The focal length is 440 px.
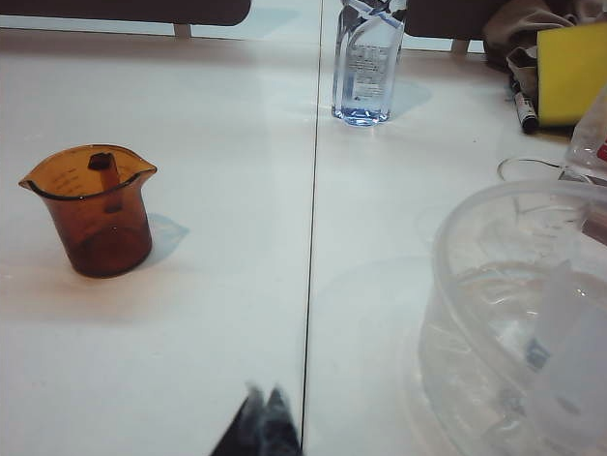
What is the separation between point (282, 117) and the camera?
0.455 metres

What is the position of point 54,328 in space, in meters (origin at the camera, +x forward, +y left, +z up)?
(0.242, 0.135, -0.055)

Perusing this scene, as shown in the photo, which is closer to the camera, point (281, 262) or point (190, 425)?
point (190, 425)

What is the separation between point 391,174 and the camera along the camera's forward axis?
37.7 centimetres

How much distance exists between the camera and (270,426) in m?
0.083

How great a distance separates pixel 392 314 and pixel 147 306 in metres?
0.143

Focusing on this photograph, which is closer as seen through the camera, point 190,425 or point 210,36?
point 190,425

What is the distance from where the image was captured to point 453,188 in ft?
1.193

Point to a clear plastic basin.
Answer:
(514,323)

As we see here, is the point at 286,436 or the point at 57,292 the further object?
the point at 57,292

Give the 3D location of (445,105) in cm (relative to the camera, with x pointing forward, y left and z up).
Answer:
(49.6, -16.0, 13.9)

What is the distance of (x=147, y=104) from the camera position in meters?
0.468

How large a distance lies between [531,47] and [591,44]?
0.087 metres

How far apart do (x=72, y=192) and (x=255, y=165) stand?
15.3 cm

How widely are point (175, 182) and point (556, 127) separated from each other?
14.71 inches

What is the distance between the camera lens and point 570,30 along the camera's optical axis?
439 millimetres

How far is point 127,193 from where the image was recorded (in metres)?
0.246

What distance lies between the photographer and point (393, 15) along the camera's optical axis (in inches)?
15.22
